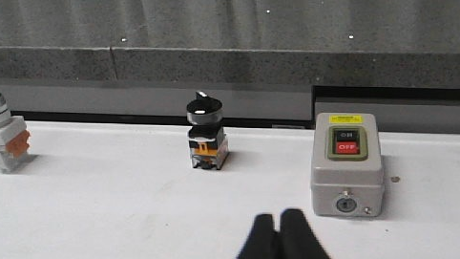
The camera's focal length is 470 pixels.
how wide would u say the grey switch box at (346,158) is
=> approximately 2.2 in
